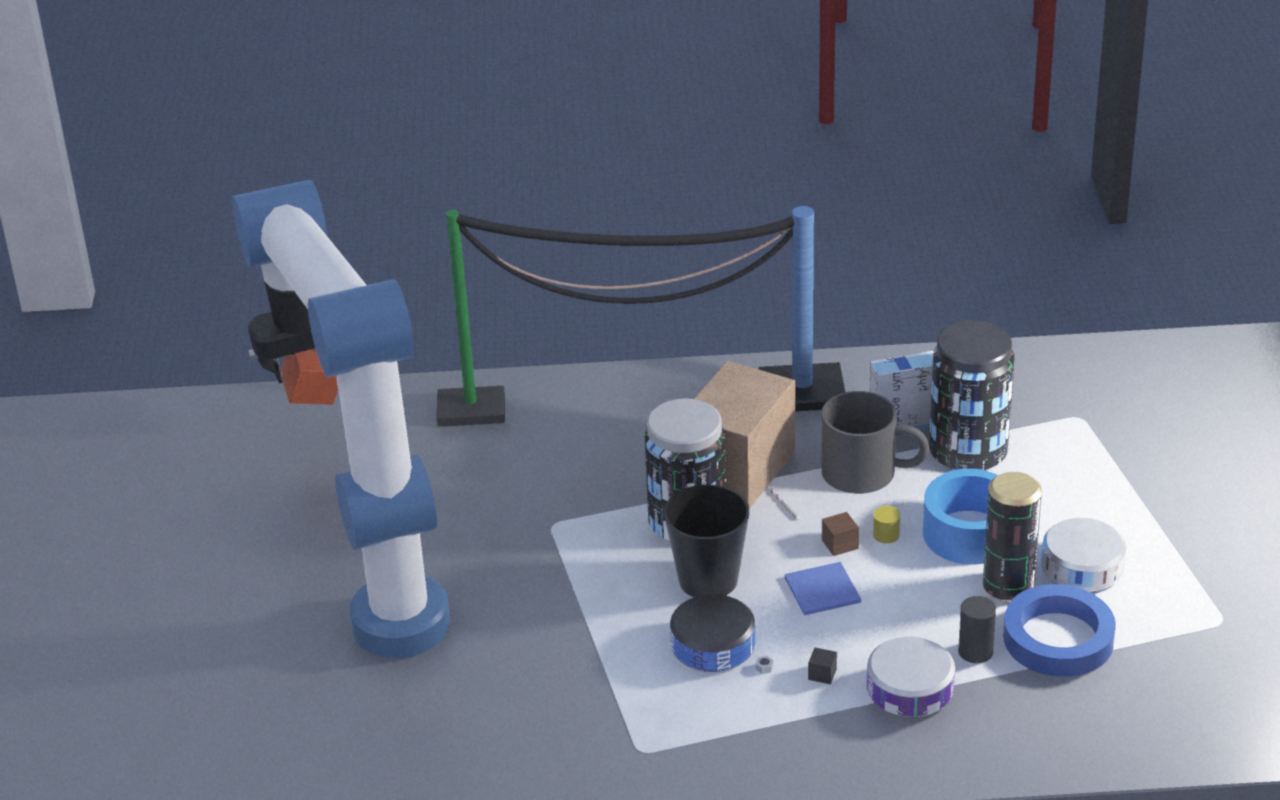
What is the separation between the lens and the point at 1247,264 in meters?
4.067

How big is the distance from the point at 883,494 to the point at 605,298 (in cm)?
37.3

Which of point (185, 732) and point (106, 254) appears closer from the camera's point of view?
point (185, 732)

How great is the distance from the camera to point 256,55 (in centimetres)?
474.9

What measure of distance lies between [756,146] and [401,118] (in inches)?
25.88

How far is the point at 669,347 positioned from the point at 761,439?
4.297ft

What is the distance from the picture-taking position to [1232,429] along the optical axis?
9.005 ft

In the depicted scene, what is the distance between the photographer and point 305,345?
267.3cm

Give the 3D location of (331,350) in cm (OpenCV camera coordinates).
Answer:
(-28.4, -4.6, 228.6)

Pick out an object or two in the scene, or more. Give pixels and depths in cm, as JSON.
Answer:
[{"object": "cylinder", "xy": [886, 524], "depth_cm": 259.4}, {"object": "mug", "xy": [863, 442], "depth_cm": 263.5}]

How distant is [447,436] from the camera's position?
109.66 inches

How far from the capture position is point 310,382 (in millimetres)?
2711

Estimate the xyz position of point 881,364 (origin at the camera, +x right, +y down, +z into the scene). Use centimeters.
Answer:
(26.4, -3.9, 271.6)

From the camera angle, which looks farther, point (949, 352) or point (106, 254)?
point (106, 254)

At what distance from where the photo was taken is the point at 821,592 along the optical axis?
254.4 centimetres

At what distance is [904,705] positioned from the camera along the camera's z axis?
2389 millimetres

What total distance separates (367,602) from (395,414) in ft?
0.815

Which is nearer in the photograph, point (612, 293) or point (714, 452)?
point (714, 452)
